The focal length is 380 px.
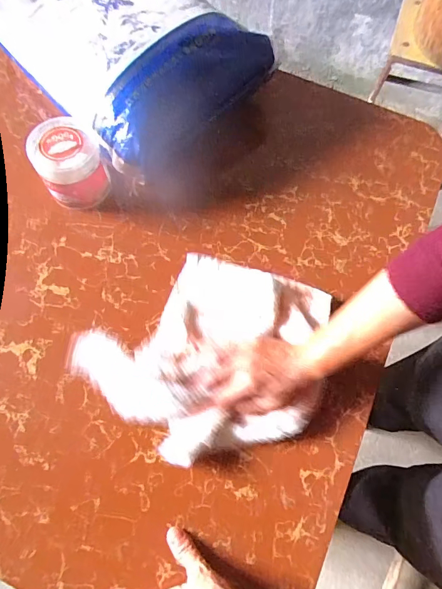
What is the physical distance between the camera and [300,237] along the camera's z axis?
54.4cm

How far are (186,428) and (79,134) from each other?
0.394 metres

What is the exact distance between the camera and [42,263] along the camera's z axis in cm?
51.9

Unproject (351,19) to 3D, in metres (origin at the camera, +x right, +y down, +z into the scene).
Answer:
(0.404, -0.852, 1.192)

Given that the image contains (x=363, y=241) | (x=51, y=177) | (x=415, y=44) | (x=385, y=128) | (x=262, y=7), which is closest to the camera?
(x=51, y=177)

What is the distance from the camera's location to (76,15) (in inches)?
20.62

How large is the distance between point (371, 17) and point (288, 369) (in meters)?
1.256

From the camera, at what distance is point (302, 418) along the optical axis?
1.435ft

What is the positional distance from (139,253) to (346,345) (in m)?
0.297

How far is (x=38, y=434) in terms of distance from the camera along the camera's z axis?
1.459ft

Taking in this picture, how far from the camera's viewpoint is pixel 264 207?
0.560 metres

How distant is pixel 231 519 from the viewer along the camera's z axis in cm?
42.1

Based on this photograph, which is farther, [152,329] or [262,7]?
[262,7]

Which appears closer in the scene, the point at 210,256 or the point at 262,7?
the point at 210,256

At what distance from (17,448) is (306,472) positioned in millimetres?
330

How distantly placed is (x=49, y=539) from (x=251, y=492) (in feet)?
0.726

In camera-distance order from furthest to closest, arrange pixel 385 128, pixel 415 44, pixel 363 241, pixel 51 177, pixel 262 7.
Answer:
1. pixel 262 7
2. pixel 415 44
3. pixel 385 128
4. pixel 363 241
5. pixel 51 177

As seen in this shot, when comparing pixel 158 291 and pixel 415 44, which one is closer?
pixel 158 291

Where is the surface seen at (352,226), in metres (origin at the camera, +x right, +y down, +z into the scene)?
(0.190, -0.098, 0.555)

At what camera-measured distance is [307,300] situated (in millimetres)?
504

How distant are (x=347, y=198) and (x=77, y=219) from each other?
15.49 inches

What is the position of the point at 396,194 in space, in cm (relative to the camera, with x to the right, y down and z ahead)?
(26.3, -15.0, 57.7)

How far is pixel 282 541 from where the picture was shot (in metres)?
0.415
